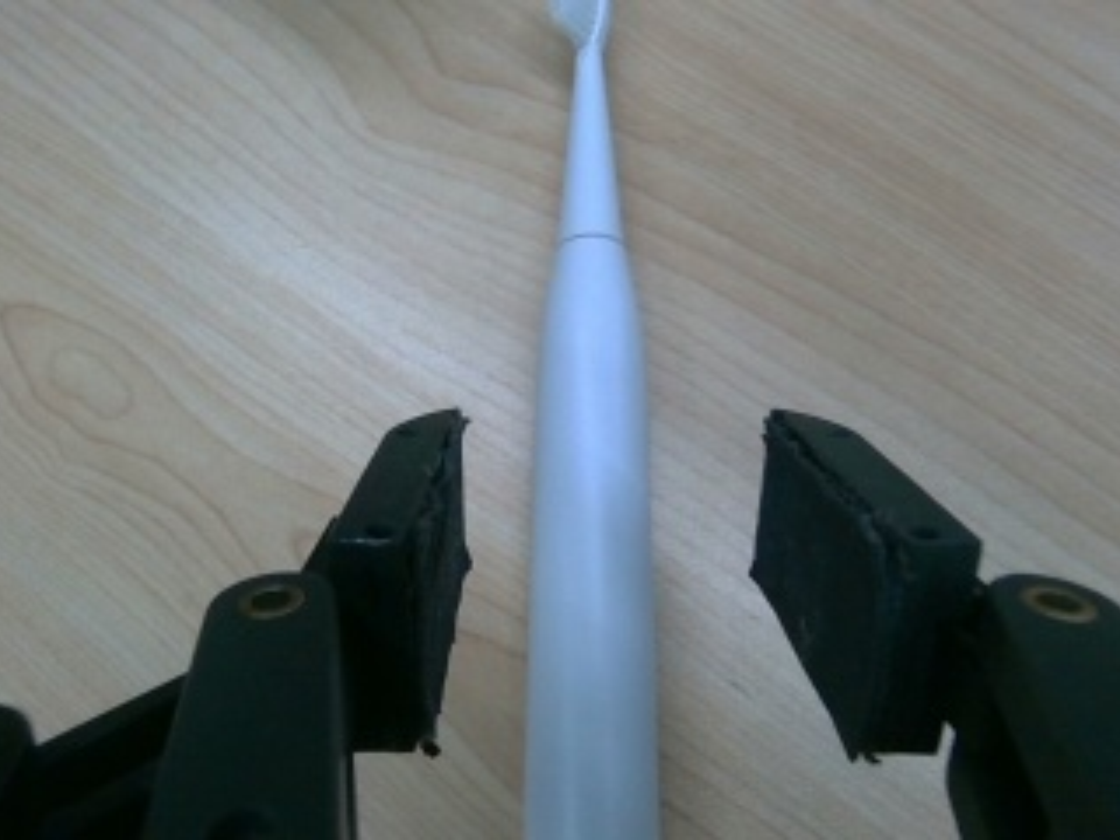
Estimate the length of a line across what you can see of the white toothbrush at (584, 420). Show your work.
True size: about 2.3 cm
Edges: (537, 420), (645, 420)
Apparent size = 645 - 537 = 108 px
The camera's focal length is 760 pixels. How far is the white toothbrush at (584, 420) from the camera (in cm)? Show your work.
Depth = focal length * true size / apparent size = 760 * 2.3 / 108 = 16.2 cm
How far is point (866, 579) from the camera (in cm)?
7.4
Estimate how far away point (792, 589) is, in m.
0.091
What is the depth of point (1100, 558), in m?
0.164
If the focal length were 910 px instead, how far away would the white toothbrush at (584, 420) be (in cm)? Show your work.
Depth = focal length * true size / apparent size = 910 * 2.3 / 108 = 19.4 cm
